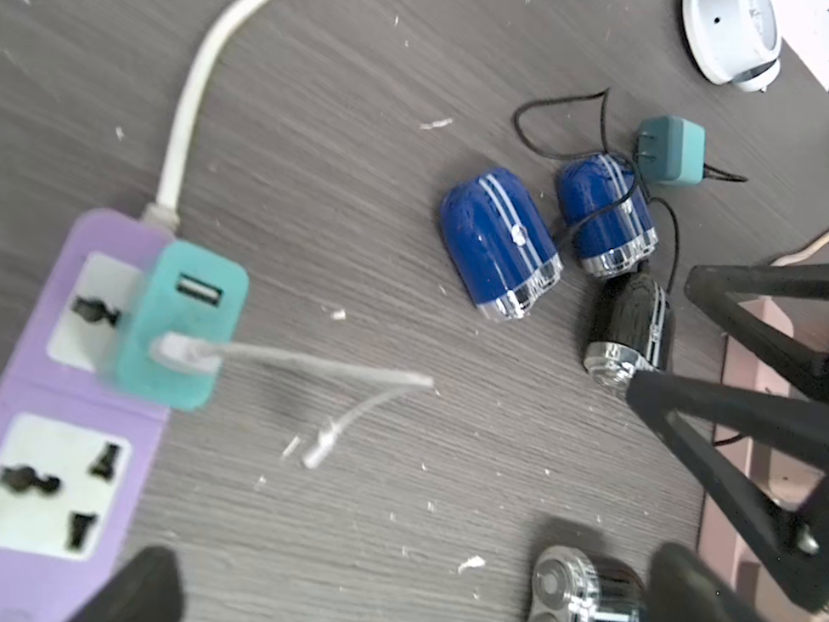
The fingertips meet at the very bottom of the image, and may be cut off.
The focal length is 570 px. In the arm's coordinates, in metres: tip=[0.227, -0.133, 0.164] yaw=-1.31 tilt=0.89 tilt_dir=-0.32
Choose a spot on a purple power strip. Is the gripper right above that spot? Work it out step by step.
Purple power strip: pixel (22, 545)
Going straight down, the gripper lands at: (178, 483)
Offset right in the image ≈ -0.049 m
Offset up in the image ≈ -0.010 m
Image right, in the arm's axes = (cos(yaw), sin(yaw)) = (cos(-1.31), sin(-1.31)) = (0.258, -0.966)
Image up, in the arm's axes = (-sin(yaw), cos(yaw)) = (0.966, 0.258)
Move = offset right × image right + offset up × image up = -0.049 × (0.258, -0.966) + (-0.010) × (0.966, 0.258) = (-0.022, 0.045) m
Goal = tip + move = (0.227, -0.133) + (-0.022, 0.045) = (0.205, -0.088) m
Distance to move = √((-0.022)² + 0.045²) = 0.050 m
Lined up (within 0.02 m)? 0.050 ≥ 0.02, so no
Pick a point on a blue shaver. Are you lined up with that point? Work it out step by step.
Blue shaver: pixel (503, 251)
Going straight down, the gripper lands at: (178, 483)
Offset right in the image ≈ 0.141 m
Offset up in the image ≈ 0.097 m
Image right, in the arm's axes = (cos(yaw), sin(yaw)) = (cos(-1.31), sin(-1.31)) = (0.258, -0.966)
Image up, in the arm's axes = (-sin(yaw), cos(yaw)) = (0.966, 0.258)
Move = offset right × image right + offset up × image up = 0.141 × (0.258, -0.966) + 0.097 × (0.966, 0.258) = (0.130, -0.111) m
Goal = tip + move = (0.227, -0.133) + (0.130, -0.111) = (0.357, -0.244) m
Distance to move = √(0.130² + (-0.111)²) = 0.171 m
Lined up (within 0.02 m)? 0.171 ≥ 0.02, so no
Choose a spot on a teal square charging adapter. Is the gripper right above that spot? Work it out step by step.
Teal square charging adapter: pixel (668, 135)
Going straight down, the gripper lands at: (178, 483)
Offset right in the image ≈ 0.306 m
Offset up in the image ≈ 0.199 m
Image right, in the arm's axes = (cos(yaw), sin(yaw)) = (cos(-1.31), sin(-1.31)) = (0.258, -0.966)
Image up, in the arm's axes = (-sin(yaw), cos(yaw)) = (0.966, 0.258)
Move = offset right × image right + offset up × image up = 0.306 × (0.258, -0.966) + 0.199 × (0.966, 0.258) = (0.271, -0.244) m
Goal = tip + move = (0.227, -0.133) + (0.271, -0.244) = (0.498, -0.377) m
Distance to move = √(0.271² + (-0.244)²) = 0.365 m
Lined up (within 0.02 m)? 0.365 ≥ 0.02, so no
